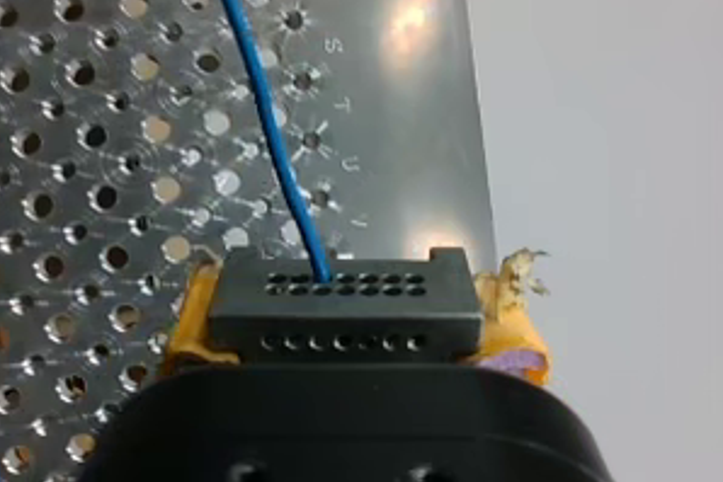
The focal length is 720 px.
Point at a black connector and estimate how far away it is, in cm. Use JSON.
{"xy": [340, 296], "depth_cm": 11.3}
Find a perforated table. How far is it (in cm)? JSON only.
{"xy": [13, 132], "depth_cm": 23.2}
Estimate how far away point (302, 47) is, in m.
0.248
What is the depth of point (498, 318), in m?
0.119
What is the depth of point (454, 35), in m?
0.258
